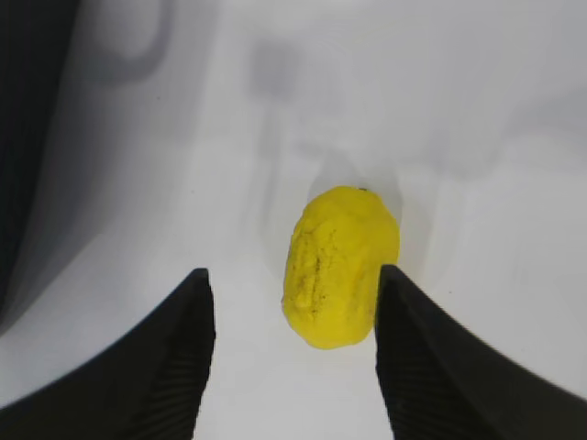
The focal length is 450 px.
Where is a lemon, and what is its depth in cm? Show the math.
Pixel: (339, 266)
Edge pixels: (308, 344), (367, 190)
Size in the image = sqrt((367 - 308)^2 + (344 - 190)^2) = 165 px
Real size: about 6.7 cm
Depth = focal length * real size / size in the image = 450 * 6.7 / 165 = 18.3 cm
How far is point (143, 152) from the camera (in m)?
0.252
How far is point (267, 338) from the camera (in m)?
0.221
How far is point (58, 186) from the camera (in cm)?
26.5
